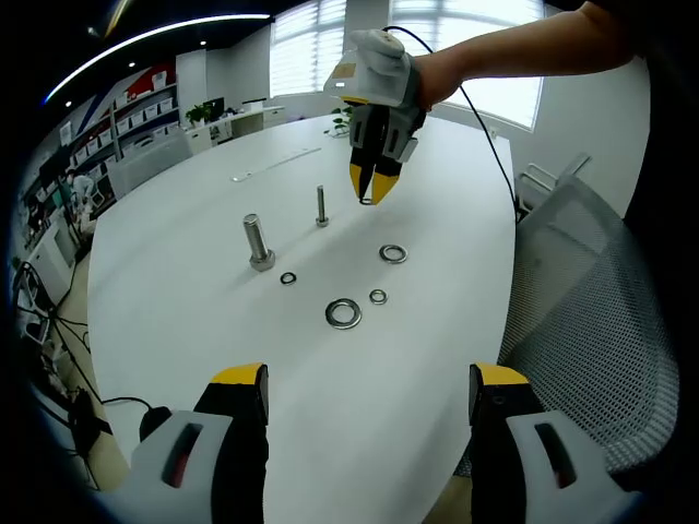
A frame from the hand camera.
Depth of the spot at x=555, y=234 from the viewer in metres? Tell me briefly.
0.275 m, roughly.

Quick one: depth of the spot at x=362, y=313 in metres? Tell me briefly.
Around 0.228 m.

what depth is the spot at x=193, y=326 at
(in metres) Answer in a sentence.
I'd say 0.198 m.

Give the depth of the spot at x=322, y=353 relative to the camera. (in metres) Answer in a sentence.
It's 0.194 m away.

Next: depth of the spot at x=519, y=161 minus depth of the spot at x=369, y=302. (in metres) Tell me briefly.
About 1.724 m further away.

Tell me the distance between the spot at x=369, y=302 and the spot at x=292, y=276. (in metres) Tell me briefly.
0.095 m or so.

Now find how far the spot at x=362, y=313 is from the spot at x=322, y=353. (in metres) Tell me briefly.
Approximately 0.057 m.

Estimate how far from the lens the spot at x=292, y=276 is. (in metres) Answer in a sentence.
The depth is 0.261 m.

